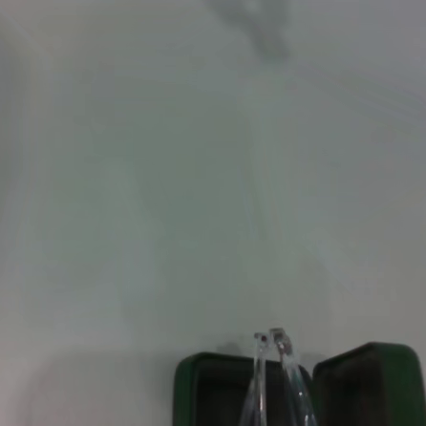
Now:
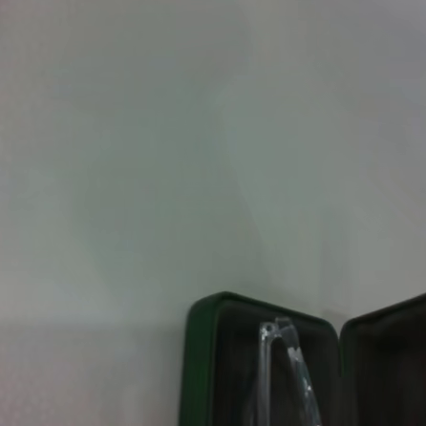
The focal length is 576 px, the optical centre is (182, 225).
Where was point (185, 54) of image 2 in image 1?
[178, 143]
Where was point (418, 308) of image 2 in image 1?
[362, 357]
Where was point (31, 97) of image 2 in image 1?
[50, 199]
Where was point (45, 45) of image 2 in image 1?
[60, 154]
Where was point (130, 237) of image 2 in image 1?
[134, 304]
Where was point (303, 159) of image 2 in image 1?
[286, 220]
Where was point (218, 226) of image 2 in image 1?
[209, 287]
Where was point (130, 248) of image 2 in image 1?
[134, 313]
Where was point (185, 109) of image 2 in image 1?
[179, 190]
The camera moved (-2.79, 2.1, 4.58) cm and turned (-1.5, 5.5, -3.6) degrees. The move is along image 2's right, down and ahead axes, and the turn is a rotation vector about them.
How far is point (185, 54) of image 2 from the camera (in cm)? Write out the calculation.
Match in image 1: (178, 143)
Lens distortion: small
Without the rotation = (178, 143) rotated by (1.5, -5.5, 3.6) degrees = (128, 125)
Parallax in y = 125 - 54 = 71 px
Pixels from centre = 125 - 225 = -100 px
Depth = (focal length * move down - pixels from centre * move ahead) / parallax = (576 * 2.1 - (-100) * 4.58) / 71 = (1209.6 - (-458)) / 71 = 1667.6 / 71 = 23.5 cm
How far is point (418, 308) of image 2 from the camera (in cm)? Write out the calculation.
Match in image 1: (362, 357)
Lens distortion: small
Without the rotation = (362, 357) rotated by (1.5, -5.5, 3.6) degrees = (294, 347)
Parallax in x = 294 - 418 = -124 px
Pixels from centre = 294 - 182 = 112 px
Depth = (focal length * move right - pixels from centre * move ahead) / parallax = (576 * (-2.79) - 112 * 4.58) / (-124) = (-1607.04 - 512.96) / (-124) = -2120 / (-124) = 17.1 cm
